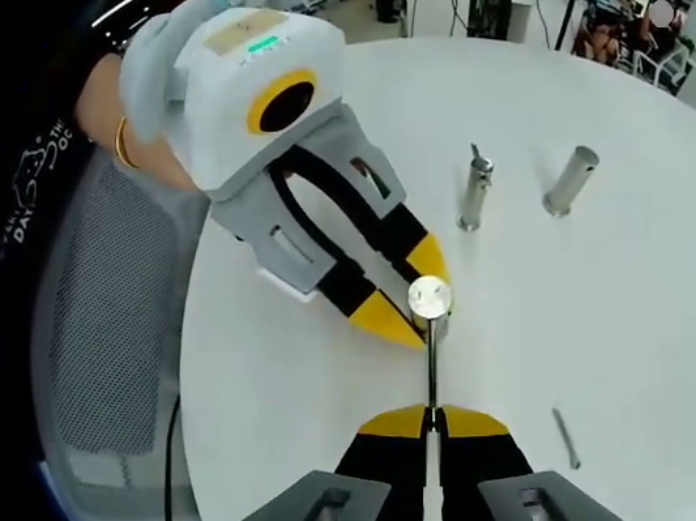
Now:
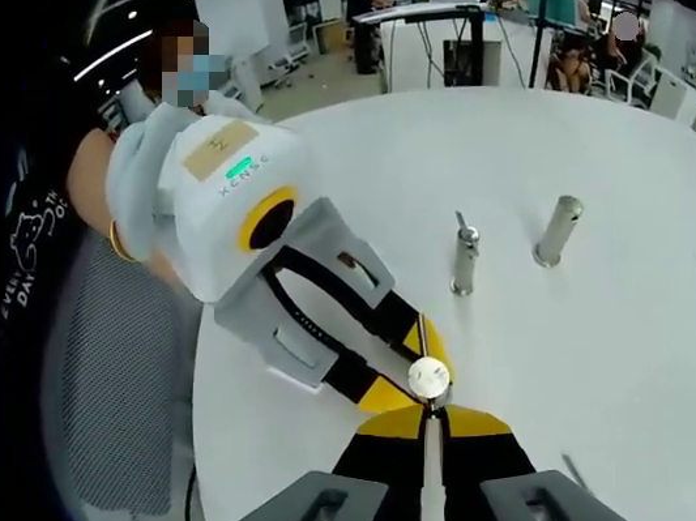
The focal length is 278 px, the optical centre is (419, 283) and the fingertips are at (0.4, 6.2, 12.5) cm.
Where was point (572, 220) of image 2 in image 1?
[587, 170]
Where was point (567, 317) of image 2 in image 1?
[571, 268]
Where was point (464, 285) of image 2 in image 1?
[471, 220]
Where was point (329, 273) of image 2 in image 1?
[339, 176]
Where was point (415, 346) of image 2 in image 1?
[418, 264]
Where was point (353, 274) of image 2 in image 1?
[363, 182]
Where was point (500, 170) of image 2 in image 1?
[518, 117]
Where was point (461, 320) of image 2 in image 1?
[465, 252]
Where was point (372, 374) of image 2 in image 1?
[369, 287]
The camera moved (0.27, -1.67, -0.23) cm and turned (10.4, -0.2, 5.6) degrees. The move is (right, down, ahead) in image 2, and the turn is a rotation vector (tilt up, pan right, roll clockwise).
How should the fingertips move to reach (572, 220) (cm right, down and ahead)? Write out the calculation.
In image 1: (587, 170)
Lens distortion: too large to triangulate
Depth by eye ≈ 17.0 cm
Right of the camera ≈ 10.7 cm
Down from the camera ≈ -4.4 cm
Offset = (right, down, depth) - fingertips = (10.7, -4.4, 17.0) - (0.4, 6.2, 12.5) = (10.3, -10.6, 4.5) cm
Between the fingers? no
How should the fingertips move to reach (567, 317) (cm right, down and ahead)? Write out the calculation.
In image 1: (571, 268)
Lens distortion: too large to triangulate
Depth by eye ≈ 19.3 cm
Right of the camera ≈ 11.5 cm
Down from the camera ≈ 2.7 cm
Offset = (right, down, depth) - fingertips = (11.5, 2.7, 19.3) - (0.4, 6.2, 12.5) = (11.1, -3.5, 6.8) cm
Between the fingers? no
